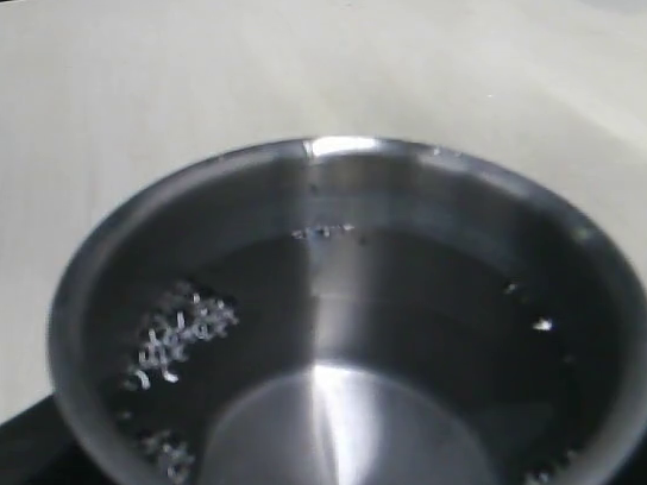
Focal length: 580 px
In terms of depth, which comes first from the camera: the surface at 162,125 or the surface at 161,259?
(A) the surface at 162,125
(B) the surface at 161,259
(B)
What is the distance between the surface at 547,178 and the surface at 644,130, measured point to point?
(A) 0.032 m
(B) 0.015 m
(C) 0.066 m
(C)
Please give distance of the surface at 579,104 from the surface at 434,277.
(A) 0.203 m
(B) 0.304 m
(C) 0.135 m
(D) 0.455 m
(A)
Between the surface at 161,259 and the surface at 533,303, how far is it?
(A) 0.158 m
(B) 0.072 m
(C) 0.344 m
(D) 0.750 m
(B)
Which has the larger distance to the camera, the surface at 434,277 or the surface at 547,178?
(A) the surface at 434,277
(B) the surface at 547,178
(B)
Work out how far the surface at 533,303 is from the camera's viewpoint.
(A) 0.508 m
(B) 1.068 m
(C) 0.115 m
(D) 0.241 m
(C)
